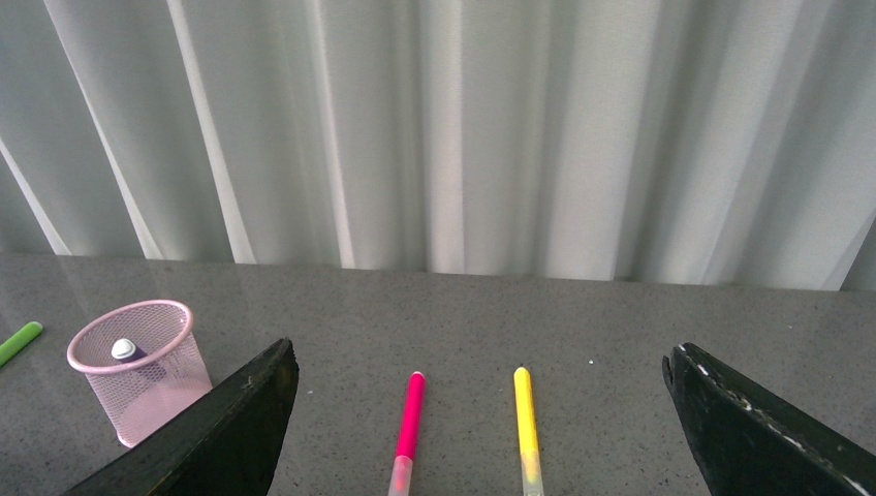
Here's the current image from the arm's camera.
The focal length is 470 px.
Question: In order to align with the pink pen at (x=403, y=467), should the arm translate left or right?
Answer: left

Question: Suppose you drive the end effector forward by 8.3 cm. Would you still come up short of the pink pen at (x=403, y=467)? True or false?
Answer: true

